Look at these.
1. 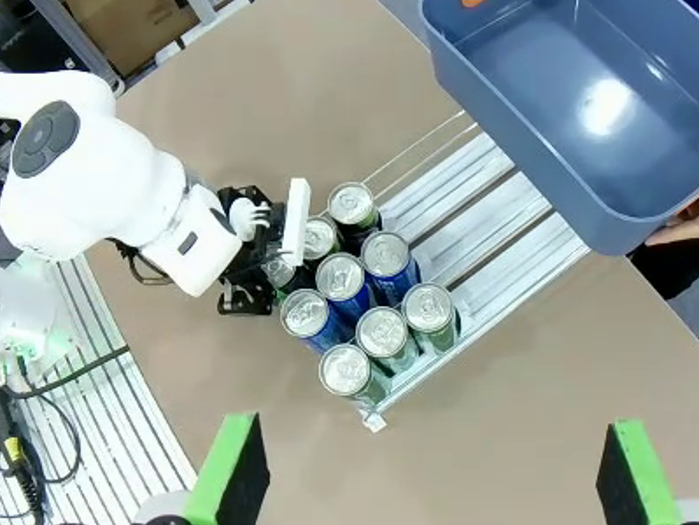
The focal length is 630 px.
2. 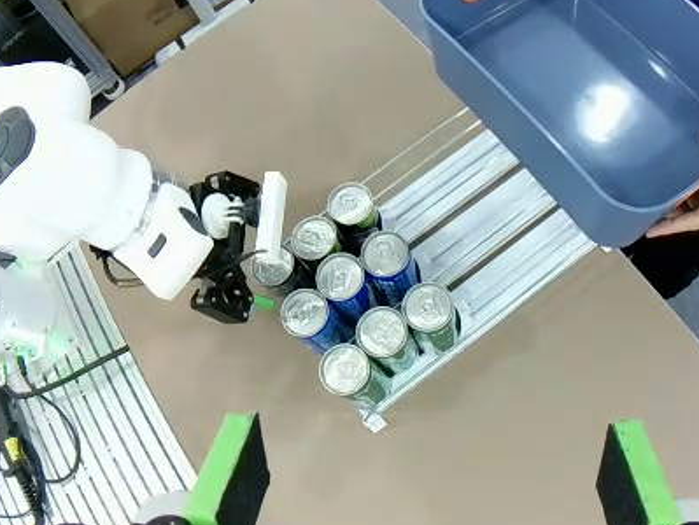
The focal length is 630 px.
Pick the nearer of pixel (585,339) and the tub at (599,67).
tub at (599,67)
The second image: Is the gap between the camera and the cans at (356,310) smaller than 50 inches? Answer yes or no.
Yes
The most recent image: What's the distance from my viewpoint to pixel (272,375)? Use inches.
31.0
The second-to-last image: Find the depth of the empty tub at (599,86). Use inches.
21.5
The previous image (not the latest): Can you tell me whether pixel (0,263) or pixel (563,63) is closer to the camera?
pixel (563,63)
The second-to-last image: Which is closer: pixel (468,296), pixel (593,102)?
pixel (593,102)
